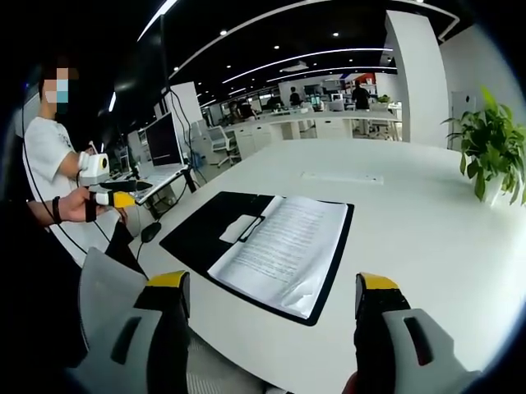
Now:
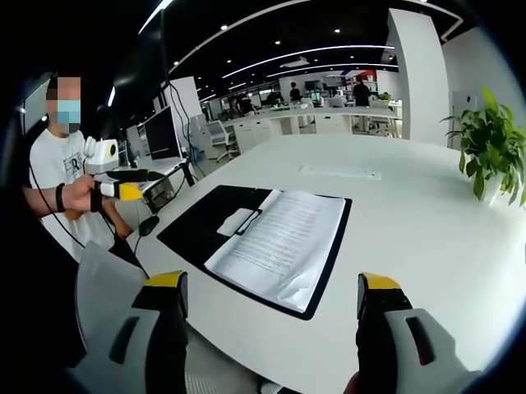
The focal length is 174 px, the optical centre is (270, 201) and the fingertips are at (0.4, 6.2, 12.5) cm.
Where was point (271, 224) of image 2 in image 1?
[274, 231]
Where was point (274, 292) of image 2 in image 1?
[277, 299]
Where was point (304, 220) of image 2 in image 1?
[307, 226]
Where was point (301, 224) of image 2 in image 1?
[303, 230]
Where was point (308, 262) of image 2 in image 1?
[311, 268]
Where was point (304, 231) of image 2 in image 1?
[307, 238]
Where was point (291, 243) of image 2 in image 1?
[294, 249]
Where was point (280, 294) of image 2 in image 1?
[284, 300]
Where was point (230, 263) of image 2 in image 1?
[233, 270]
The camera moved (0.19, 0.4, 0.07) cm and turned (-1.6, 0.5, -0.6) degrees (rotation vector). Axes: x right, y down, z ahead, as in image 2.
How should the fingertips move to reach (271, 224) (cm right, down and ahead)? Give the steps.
In image 1: (274, 231)
Lens distortion: small
Without the rotation = (274, 231) rotated by (1.6, -0.5, 0.6) degrees = (272, 226)
Shift in y = 226 − 224 = 2 px, too small to triangulate
Estimated depth ≈ 38.3 cm
Right of the camera ≈ 0.4 cm
Down from the camera ≈ 5.1 cm
Offset = (right, down, depth) − fingertips = (0.4, 5.1, 38.3) − (0.4, 6.2, 12.5) = (0.0, -1.1, 25.8) cm
If I closed now, would that point be between the fingertips? no
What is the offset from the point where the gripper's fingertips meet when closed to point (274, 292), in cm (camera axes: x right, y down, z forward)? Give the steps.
In image 1: (277, 299)
Lens distortion: too large to triangulate
Estimated depth ≈ 24.2 cm
Right of the camera ≈ 0.6 cm
Down from the camera ≈ 14.1 cm
Offset = (right, down, depth) − fingertips = (0.6, 14.1, 24.2) − (0.4, 6.2, 12.5) = (0.2, 7.9, 11.7) cm
If I closed now, would that point be between the fingertips? no
